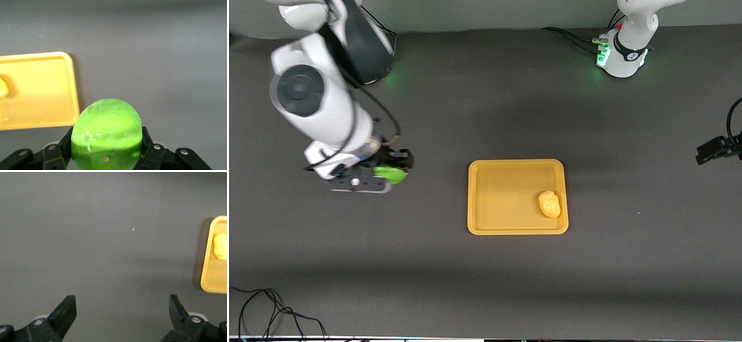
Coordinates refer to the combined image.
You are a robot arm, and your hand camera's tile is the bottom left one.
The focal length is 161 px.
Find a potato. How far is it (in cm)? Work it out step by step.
Pixel: (223, 246)
Endpoints: (223, 233), (225, 260)
Apparent size = √((225 − 223)² + (260 − 233)²) = 27 px
True size ≈ 9.3 cm
Depth = focal length × true size ÷ apparent size = 161 × 9.3 ÷ 27 = 55.5 cm
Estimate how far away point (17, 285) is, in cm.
58.7
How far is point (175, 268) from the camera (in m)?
0.574
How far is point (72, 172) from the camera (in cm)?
52.2
